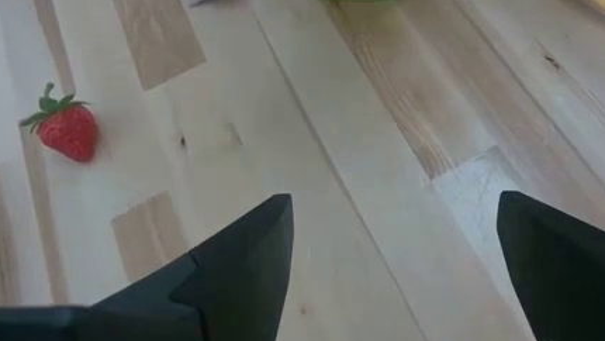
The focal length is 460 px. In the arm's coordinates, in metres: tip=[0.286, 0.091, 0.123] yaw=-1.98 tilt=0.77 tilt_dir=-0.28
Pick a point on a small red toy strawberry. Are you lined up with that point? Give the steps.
Small red toy strawberry: pixel (65, 126)
Where the gripper would land, going straight down: (407, 271)
Error right in the image ~ -0.202 m
Error up in the image ~ 0.084 m
Image right, in the arm's axes = (cos(yaw), sin(yaw)) = (cos(-1.98), sin(-1.98)) = (-0.398, -0.917)
Image up, in the arm's axes = (-sin(yaw), cos(yaw)) = (0.917, -0.398)
Move = error right * image right + error up * image up = -0.202 * (-0.398, -0.917) + 0.084 * (0.917, -0.398) = (0.157, 0.152) m
Goal = tip + move = (0.286, 0.091) + (0.157, 0.152) = (0.443, 0.243) m
Distance to move = sqrt(0.157**2 + 0.152**2) = 0.219 m
Lined up (within 0.02 m)? 0.219 >= 0.02, so no
